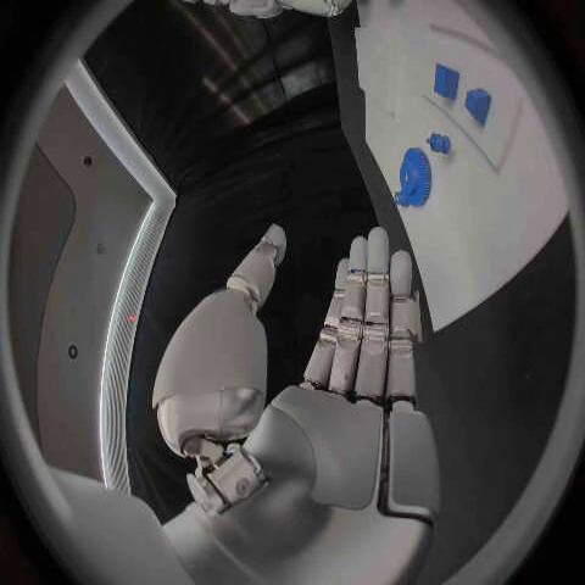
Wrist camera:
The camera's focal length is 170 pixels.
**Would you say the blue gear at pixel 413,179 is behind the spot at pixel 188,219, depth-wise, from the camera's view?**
no

